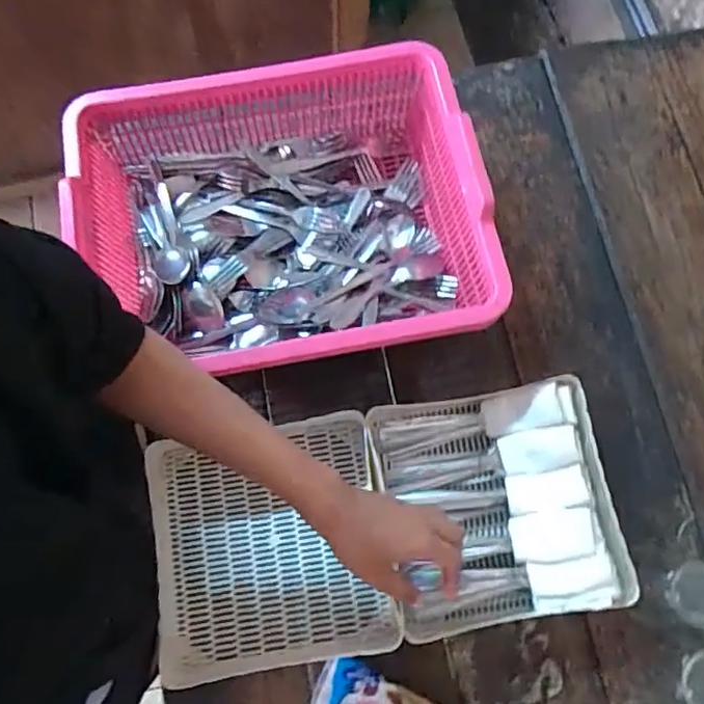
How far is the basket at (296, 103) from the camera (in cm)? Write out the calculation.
Edges: (61, 238), (486, 169)
Real size ≈ 44.8 cm
Apparent size = √((486 − 61)² + (238 − 169)²) = 431 px
Focal length ≈ 600 px
Depth = focal length × real size ÷ apparent size = 600 × 44.8 ÷ 431 = 62.4 cm
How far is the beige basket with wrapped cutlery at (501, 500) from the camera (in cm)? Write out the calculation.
Edges: (485, 394), (525, 619)
Real size ≈ 22.1 cm
Apparent size = √((525 − 485)² + (619 − 394)²) = 229 px
Depth = focal length × real size ÷ apparent size = 600 × 22.1 ÷ 229 = 57.9 cm
